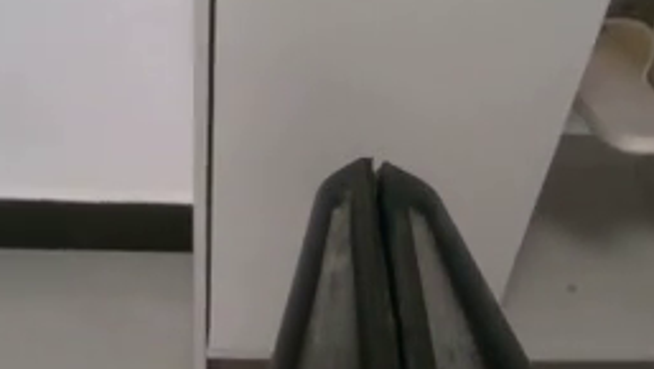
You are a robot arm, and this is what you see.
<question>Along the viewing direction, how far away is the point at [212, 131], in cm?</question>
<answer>49.1</answer>
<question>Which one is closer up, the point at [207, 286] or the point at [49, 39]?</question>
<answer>point at [207, 286]</answer>
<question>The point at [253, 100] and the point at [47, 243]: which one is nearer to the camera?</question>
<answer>point at [253, 100]</answer>
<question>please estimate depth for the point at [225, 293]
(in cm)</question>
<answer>58.9</answer>
